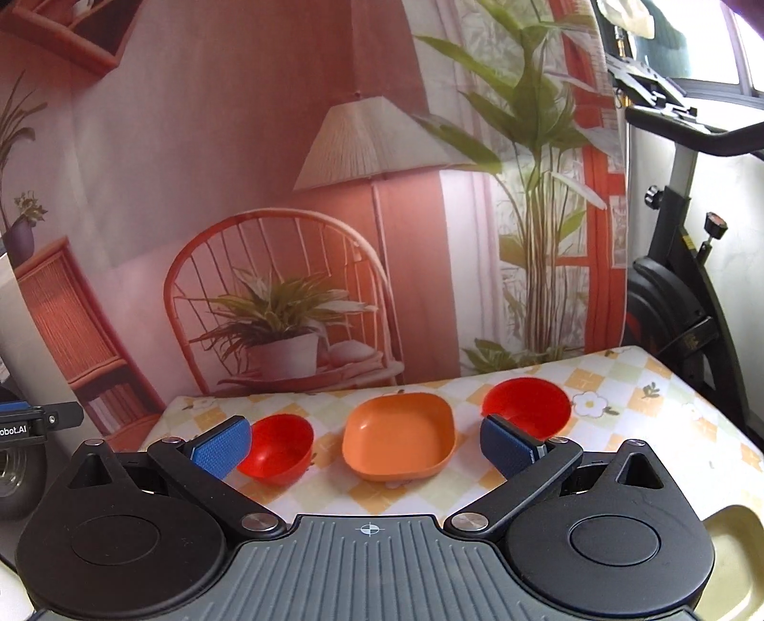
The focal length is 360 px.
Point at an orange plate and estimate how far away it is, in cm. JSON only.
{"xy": [399, 437], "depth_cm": 47.7}
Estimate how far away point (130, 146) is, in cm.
42.1
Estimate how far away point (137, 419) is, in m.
0.71
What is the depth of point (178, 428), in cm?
58.9
